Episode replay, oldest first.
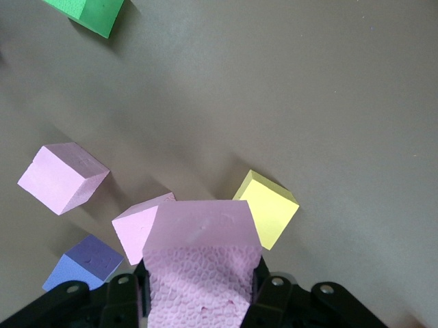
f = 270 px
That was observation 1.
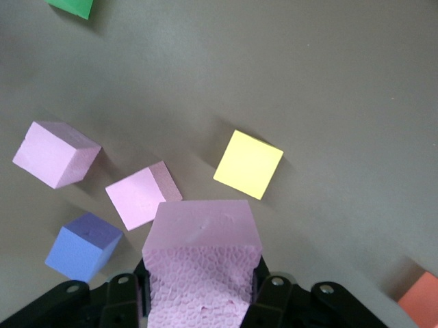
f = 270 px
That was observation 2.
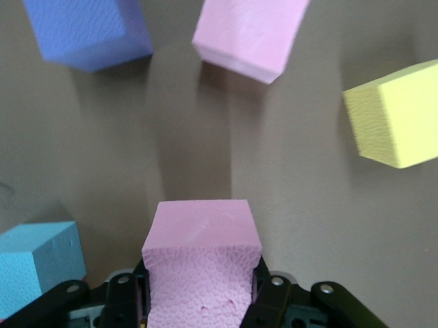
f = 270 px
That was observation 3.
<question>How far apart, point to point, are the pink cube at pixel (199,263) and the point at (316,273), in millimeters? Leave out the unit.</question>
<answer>187</answer>
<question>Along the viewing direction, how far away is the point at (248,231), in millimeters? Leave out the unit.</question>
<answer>137</answer>
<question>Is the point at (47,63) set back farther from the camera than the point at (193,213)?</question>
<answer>yes</answer>
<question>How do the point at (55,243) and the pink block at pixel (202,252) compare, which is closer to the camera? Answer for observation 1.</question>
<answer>pink block at pixel (202,252)</answer>
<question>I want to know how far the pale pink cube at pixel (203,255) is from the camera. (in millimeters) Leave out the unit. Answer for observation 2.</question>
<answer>125</answer>
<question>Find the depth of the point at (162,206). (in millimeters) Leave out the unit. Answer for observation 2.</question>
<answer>163</answer>
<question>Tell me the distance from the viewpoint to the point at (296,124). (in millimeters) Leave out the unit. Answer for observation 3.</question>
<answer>239</answer>
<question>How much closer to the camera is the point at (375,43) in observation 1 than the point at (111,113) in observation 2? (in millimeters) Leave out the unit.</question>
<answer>56</answer>
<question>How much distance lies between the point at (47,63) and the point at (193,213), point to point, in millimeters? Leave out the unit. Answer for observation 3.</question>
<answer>202</answer>
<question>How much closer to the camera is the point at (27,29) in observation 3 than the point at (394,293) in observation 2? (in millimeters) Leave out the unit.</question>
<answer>143</answer>
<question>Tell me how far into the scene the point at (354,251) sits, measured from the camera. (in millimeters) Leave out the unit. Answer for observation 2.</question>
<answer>370</answer>
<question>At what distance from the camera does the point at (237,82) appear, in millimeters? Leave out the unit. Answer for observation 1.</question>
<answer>333</answer>
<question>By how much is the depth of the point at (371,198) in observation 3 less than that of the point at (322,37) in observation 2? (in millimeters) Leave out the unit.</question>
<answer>86</answer>
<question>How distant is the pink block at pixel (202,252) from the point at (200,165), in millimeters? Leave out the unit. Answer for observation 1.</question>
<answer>234</answer>
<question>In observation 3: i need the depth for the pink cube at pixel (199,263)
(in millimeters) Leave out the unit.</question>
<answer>126</answer>
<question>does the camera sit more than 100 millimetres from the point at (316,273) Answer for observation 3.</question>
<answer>yes</answer>
